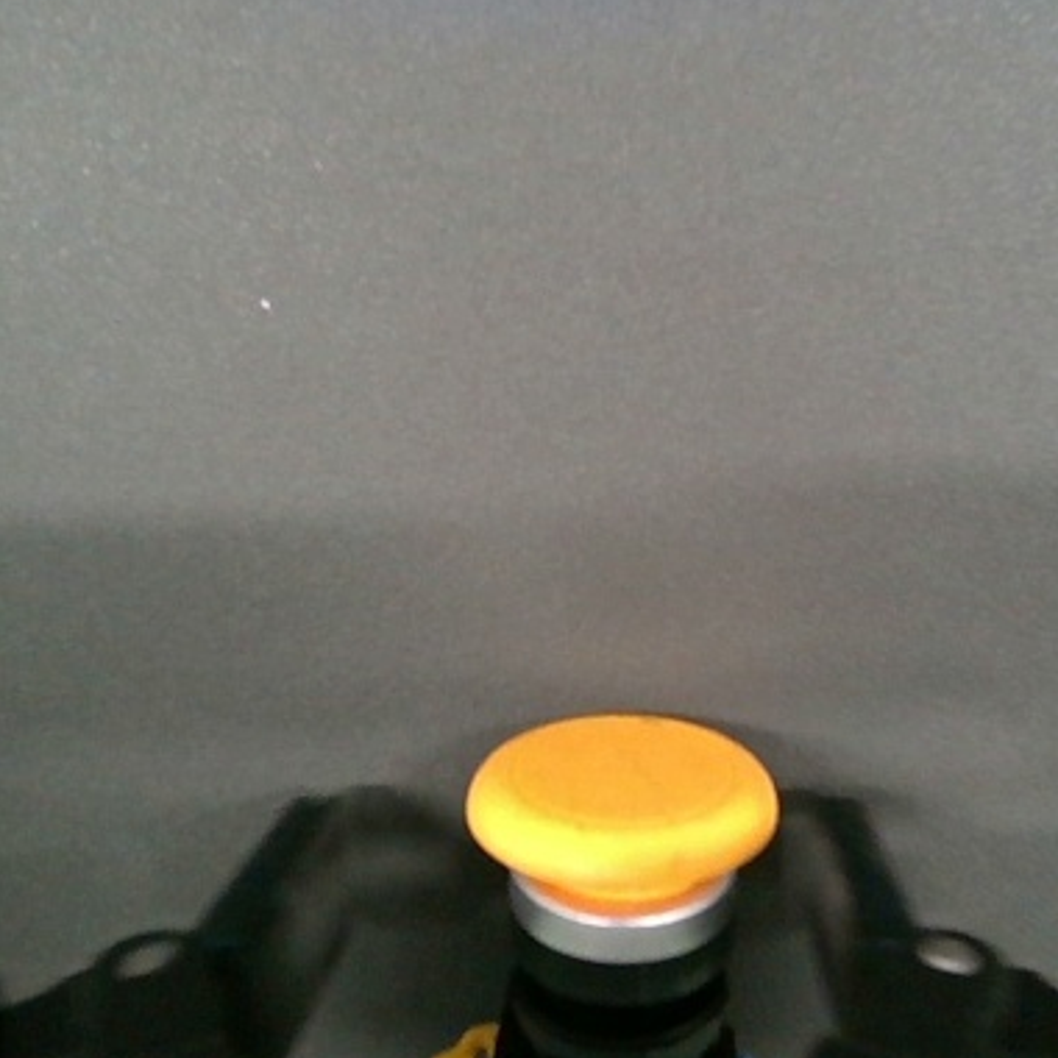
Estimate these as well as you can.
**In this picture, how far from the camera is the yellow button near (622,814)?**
13.2 cm.

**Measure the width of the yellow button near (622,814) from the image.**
3.8 cm.

